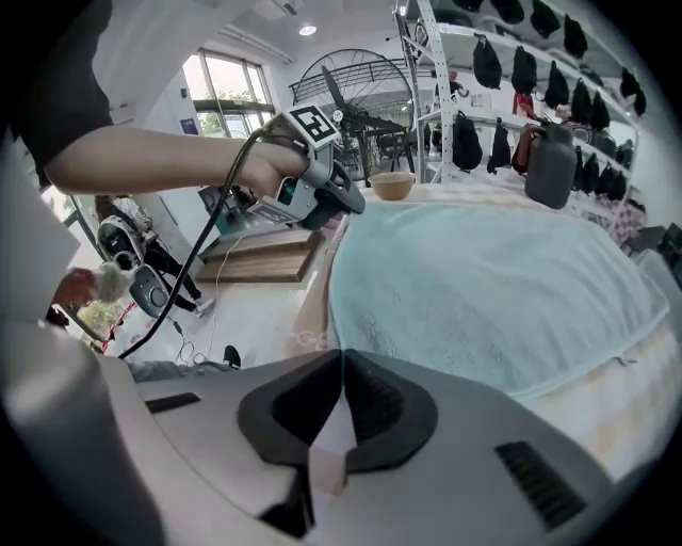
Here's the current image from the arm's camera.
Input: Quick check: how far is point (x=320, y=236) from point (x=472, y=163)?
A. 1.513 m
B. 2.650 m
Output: A
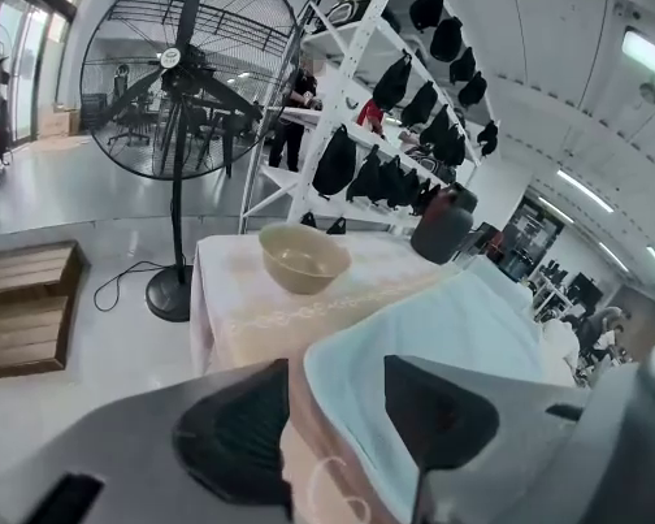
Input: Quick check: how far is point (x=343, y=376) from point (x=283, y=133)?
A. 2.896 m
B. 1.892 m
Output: A
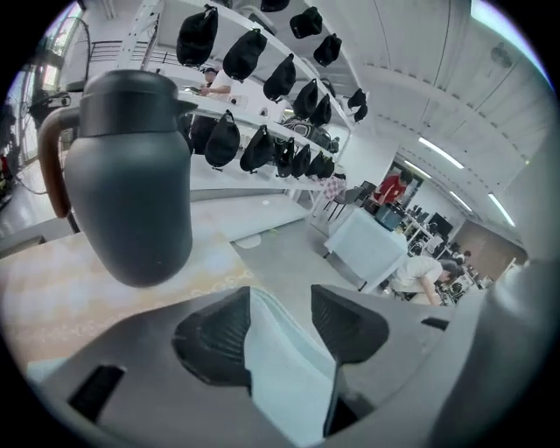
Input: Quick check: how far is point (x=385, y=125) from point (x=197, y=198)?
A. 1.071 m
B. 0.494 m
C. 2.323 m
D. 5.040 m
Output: D
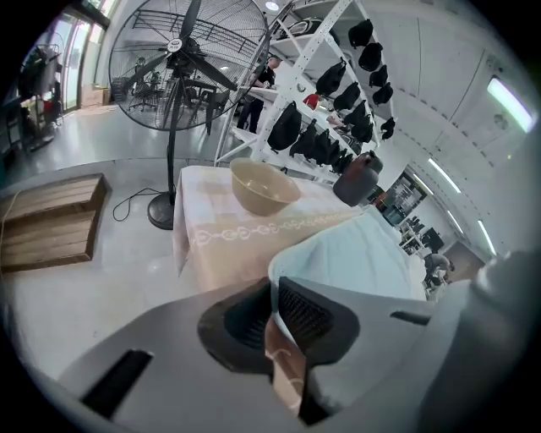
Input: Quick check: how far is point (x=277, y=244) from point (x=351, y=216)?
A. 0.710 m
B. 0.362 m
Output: B
